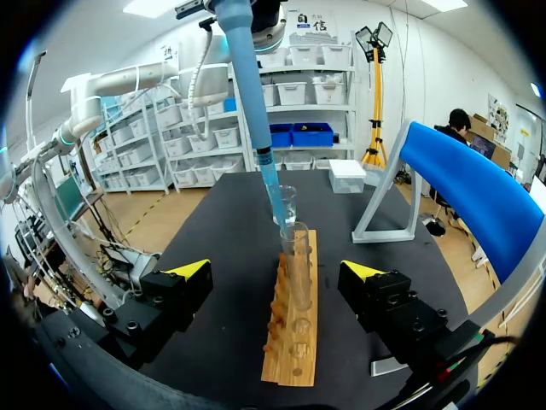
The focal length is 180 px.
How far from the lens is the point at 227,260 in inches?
14.23

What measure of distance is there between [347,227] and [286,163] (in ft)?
5.409

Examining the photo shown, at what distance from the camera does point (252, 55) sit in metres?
0.060

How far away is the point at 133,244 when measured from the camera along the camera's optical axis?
1462 mm

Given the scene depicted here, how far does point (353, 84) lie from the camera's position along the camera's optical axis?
1578 mm

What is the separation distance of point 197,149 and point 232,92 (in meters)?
0.832

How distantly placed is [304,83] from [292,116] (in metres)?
0.690

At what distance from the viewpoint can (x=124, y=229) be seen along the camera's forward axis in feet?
5.546

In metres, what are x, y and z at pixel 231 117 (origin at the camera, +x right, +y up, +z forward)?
(-0.590, 1.073, 2.142)

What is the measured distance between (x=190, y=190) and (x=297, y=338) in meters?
2.564

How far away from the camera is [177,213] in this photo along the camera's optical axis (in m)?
1.895

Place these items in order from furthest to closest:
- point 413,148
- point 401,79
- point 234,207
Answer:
1. point 401,79
2. point 234,207
3. point 413,148

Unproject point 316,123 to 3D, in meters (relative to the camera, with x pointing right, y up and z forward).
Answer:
(0.508, 0.958, 2.096)

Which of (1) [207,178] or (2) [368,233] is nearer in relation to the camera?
(2) [368,233]

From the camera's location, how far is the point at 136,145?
2380 millimetres

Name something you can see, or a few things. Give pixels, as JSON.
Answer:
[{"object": "tube", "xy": [299, 260]}]

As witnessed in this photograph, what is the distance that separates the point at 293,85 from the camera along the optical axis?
146.9 centimetres

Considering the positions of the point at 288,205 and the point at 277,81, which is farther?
the point at 277,81
